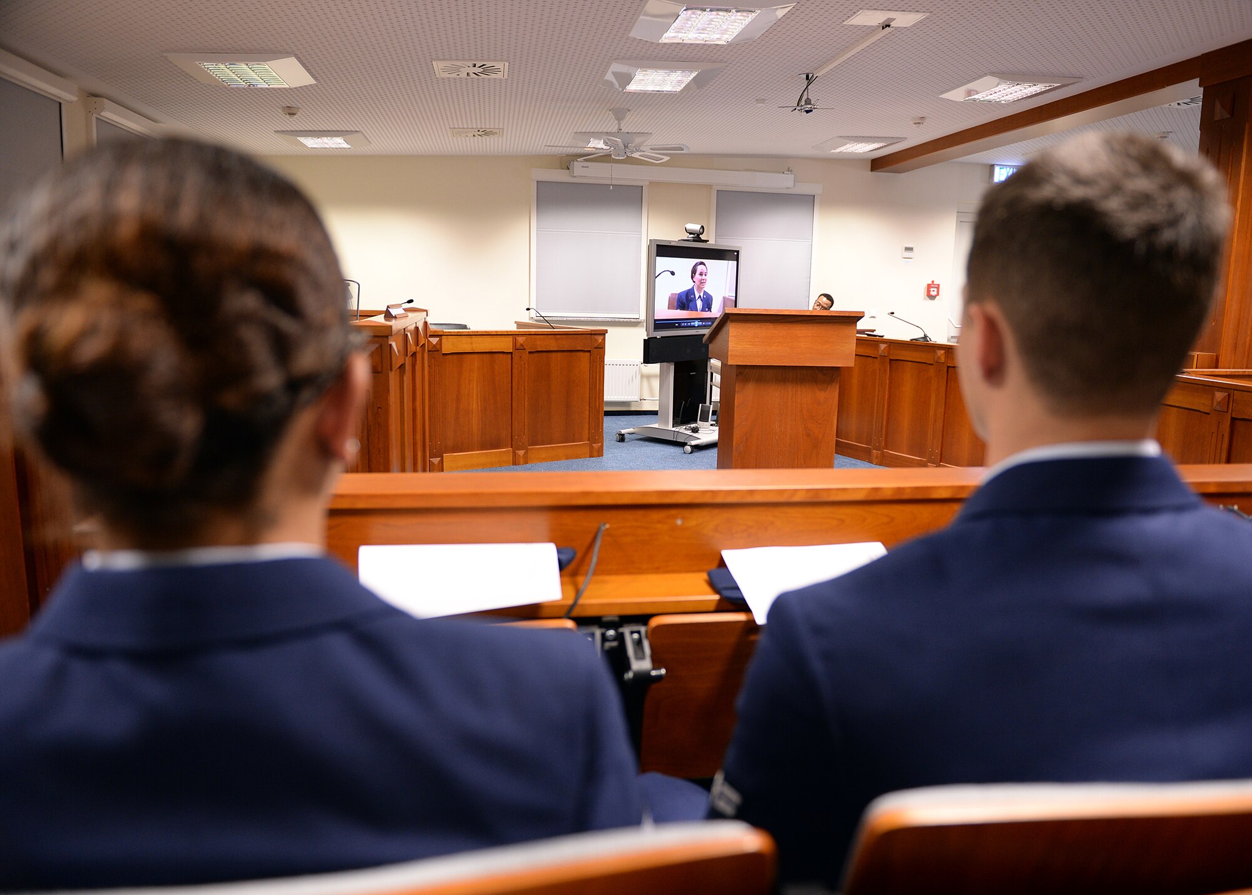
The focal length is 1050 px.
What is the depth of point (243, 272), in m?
1.037
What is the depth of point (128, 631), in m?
1.049
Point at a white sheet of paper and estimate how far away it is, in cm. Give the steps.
Location: (459, 577)
Endpoints: (357, 574), (559, 577)
Size in pixels = √((559 − 357)² + (577 − 574)²) = 202 px
Physical size ≈ 28.0 cm
Depth = focal length × physical size / size in pixels = 1050 × 28.0 / 202 = 145.5 cm
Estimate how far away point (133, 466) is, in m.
1.036
